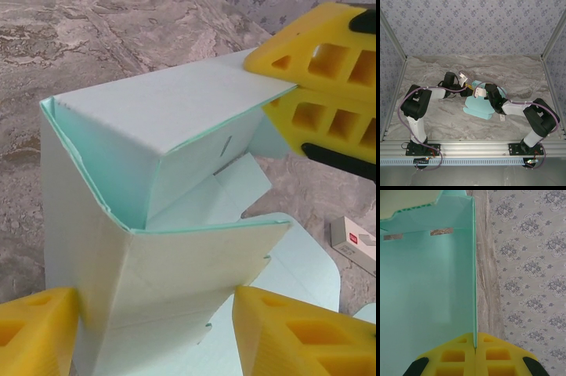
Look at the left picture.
Q1. The gripper tips — how far from the tag located at (353, 237)?
a: 495 millimeters
b: 1003 millimeters
c: 2029 millimeters
d: 245 millimeters
A1. d

